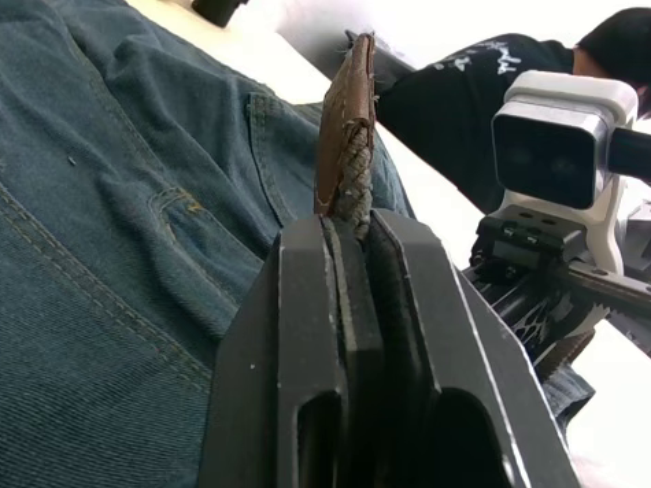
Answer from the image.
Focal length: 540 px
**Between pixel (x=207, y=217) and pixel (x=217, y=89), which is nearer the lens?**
pixel (x=207, y=217)

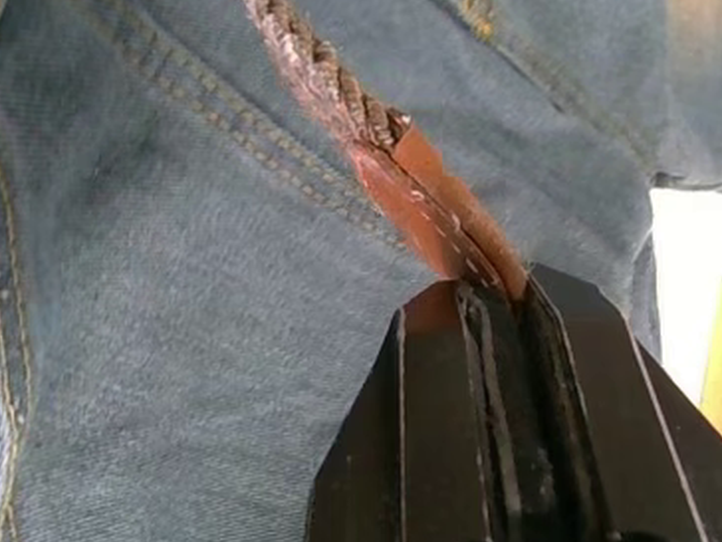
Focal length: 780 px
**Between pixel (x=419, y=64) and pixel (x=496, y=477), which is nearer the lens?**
pixel (x=496, y=477)

